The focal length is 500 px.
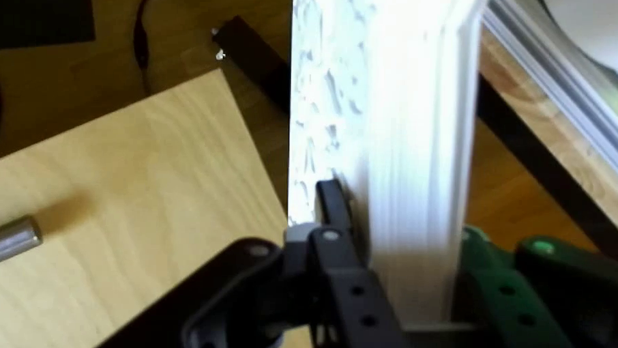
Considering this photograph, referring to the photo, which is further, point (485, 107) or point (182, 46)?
point (182, 46)

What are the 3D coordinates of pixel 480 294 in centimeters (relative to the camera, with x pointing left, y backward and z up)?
(-3.3, -9.9, -2.3)

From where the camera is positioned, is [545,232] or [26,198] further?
[545,232]

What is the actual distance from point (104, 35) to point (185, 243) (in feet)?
2.851

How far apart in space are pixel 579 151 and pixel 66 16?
3.400ft

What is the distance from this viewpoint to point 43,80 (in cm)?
102.6

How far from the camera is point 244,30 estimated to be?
111.8 centimetres

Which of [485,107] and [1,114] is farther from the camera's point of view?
[1,114]

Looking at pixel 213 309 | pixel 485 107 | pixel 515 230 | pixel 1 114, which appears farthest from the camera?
pixel 515 230

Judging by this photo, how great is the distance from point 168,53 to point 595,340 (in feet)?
3.542

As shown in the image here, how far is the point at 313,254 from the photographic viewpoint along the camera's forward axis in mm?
120

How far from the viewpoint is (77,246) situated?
0.333 metres

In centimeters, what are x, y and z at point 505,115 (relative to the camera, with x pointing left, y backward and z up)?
(-15.3, -40.0, 4.6)

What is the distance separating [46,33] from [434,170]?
3.711 feet

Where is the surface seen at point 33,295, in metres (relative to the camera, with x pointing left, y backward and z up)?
(0.184, -0.327, -0.081)

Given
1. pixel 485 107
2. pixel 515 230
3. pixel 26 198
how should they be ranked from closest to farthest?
1. pixel 26 198
2. pixel 485 107
3. pixel 515 230

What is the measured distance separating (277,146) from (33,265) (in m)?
0.811

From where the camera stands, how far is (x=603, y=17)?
303mm

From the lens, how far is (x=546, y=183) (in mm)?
421

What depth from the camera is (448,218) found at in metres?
0.115

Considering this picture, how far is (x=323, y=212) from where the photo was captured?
14.9cm

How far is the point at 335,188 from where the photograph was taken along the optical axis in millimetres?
159

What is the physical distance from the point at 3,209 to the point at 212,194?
138mm
